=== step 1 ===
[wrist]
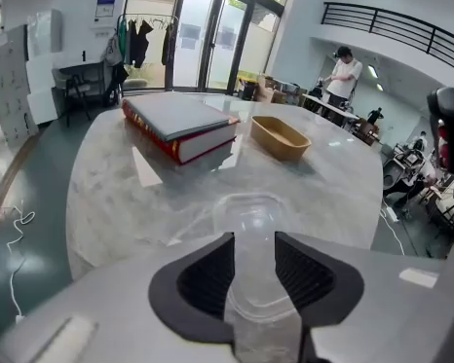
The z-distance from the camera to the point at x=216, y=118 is 0.28 m.
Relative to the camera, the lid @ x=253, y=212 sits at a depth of 0.22 m.
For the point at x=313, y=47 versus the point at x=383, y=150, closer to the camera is the point at x=313, y=47.
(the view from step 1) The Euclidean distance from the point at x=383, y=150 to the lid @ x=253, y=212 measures 6.55 m.
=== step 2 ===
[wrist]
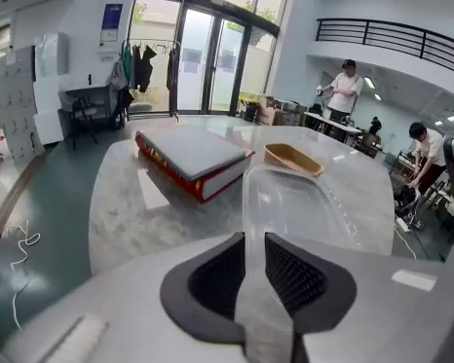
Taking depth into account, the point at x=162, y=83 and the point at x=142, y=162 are 3.11 m apart.
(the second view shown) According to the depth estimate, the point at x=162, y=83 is 2.52 m from the camera.
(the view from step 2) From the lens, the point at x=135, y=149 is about 0.38 m away.
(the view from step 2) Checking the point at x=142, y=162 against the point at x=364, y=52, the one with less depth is the point at x=142, y=162.
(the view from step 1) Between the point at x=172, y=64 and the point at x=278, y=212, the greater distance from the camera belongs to the point at x=172, y=64.
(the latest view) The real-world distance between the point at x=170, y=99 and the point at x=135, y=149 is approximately 3.04 m.
